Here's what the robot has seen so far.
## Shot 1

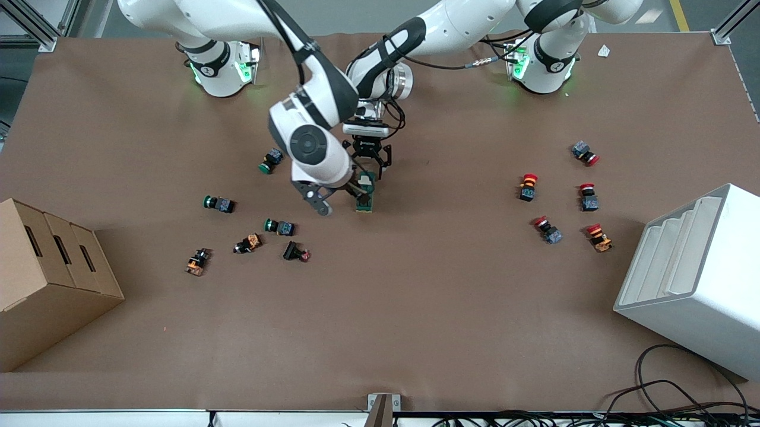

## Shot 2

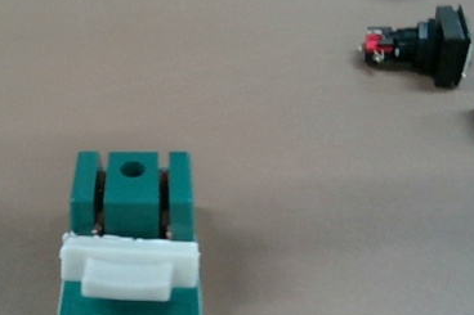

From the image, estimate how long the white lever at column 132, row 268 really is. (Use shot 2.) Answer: 3.7cm.
